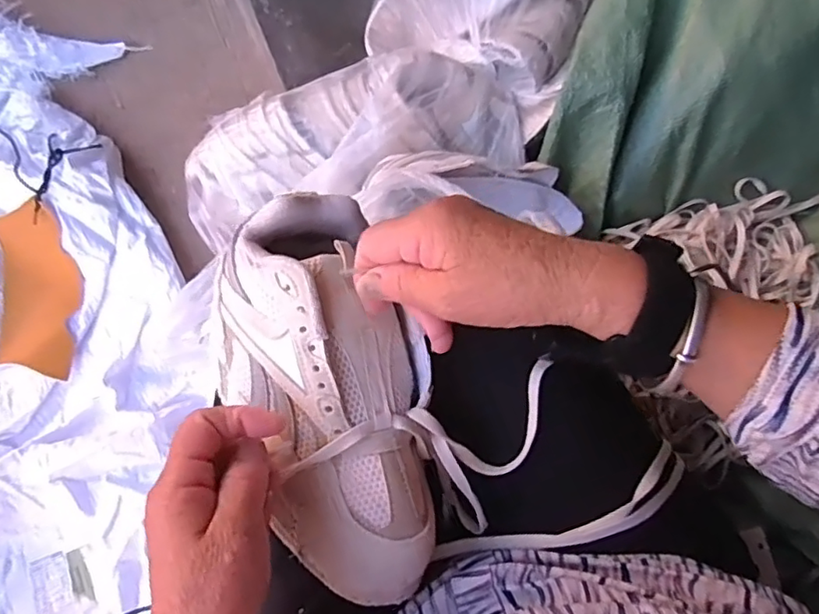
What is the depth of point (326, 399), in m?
0.305
